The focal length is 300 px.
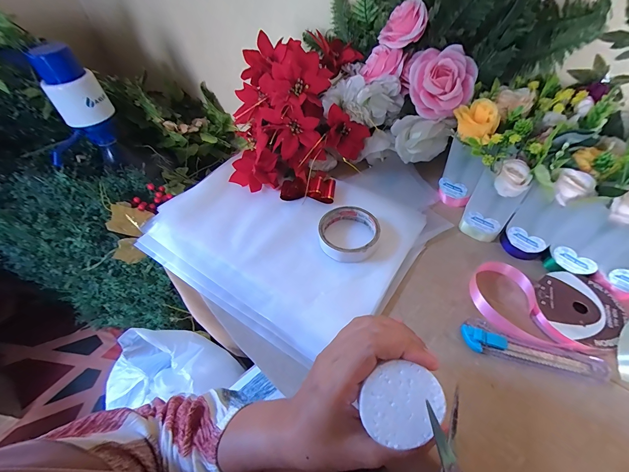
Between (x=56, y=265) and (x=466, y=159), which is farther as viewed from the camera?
(x=56, y=265)

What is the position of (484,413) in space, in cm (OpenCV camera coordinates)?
(17.2, 17.9, 30.3)

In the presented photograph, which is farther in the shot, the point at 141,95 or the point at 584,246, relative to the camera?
the point at 141,95

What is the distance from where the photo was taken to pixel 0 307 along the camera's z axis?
0.933 metres

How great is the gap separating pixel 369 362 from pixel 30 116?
4.207 ft

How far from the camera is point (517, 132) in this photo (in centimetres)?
35.5

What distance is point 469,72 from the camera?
41.7 centimetres

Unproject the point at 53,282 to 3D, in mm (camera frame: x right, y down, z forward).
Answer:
(-696, 124, 800)

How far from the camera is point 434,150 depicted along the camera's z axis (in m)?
0.495

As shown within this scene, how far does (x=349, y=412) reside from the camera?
0.618ft

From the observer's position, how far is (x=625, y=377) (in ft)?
0.989

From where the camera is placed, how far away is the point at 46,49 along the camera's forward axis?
28.50 inches

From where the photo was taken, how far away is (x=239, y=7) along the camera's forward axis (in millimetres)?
973

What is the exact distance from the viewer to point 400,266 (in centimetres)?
41.1

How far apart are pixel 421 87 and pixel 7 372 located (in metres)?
1.351

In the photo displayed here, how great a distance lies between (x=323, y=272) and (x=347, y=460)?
233 mm

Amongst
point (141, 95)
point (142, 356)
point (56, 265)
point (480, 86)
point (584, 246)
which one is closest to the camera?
point (584, 246)

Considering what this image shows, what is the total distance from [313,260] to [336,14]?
0.476m

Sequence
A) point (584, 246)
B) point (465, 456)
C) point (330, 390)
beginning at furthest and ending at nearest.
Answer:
point (584, 246)
point (465, 456)
point (330, 390)

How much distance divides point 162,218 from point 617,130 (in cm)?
64.8

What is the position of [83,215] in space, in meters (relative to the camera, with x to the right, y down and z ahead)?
(-0.609, -0.054, 0.790)

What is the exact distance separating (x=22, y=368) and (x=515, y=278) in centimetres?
132.0

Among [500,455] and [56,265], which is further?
[56,265]
